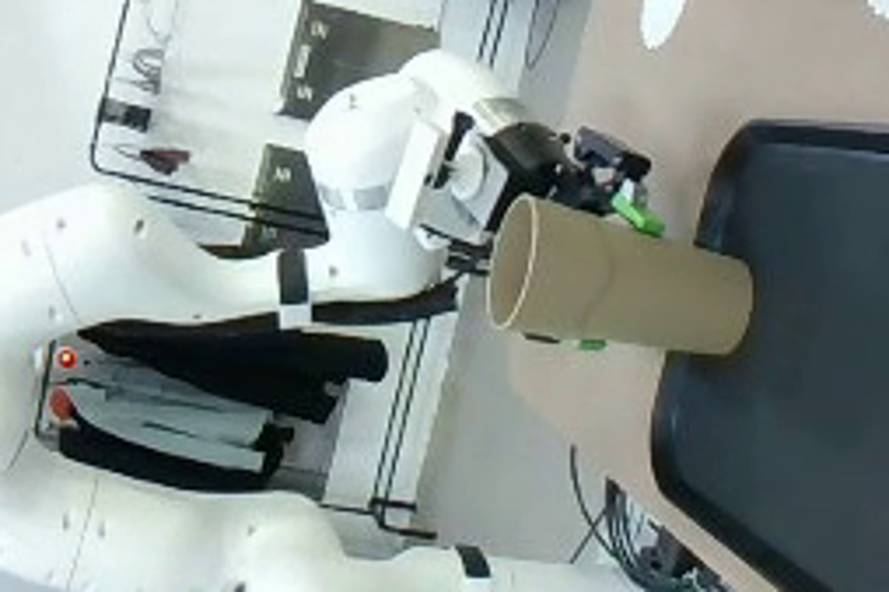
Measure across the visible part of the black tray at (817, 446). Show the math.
Physical size: about 26.5 cm
Opposite edges: (777, 583), (888, 130)
Apparent size = sqrt((888 - 777)^2 + (583 - 130)^2) = 466 px
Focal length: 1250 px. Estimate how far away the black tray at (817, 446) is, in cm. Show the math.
Depth = focal length * physical size / apparent size = 1250 * 26.5 / 466 = 71.1 cm
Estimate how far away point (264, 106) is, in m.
4.487
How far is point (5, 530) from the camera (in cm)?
92.5
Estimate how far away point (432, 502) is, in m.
4.704
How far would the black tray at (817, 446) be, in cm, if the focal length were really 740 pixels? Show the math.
Depth = focal length * physical size / apparent size = 740 * 26.5 / 466 = 42.1 cm
